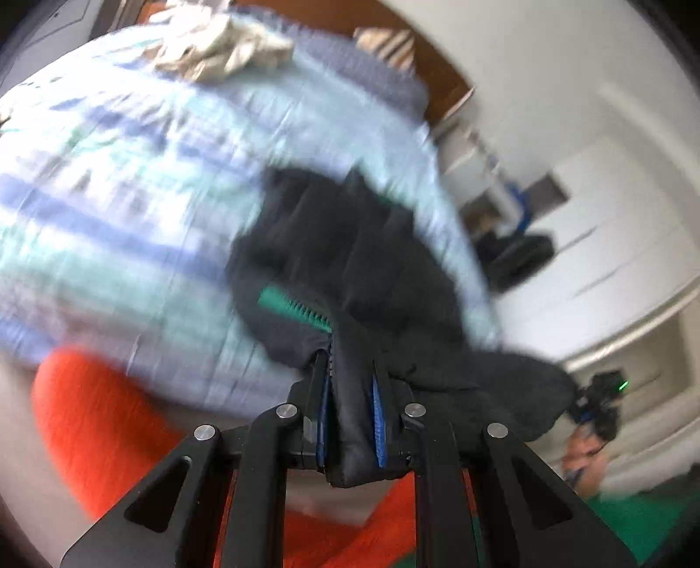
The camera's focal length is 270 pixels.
In this image, the depth of the headboard at (x=442, y=83) is roughly 145 cm.
The depth at the point at (x=346, y=448) is 7 cm.
Looking through the camera, the point at (x=319, y=65) is about 104 cm away.
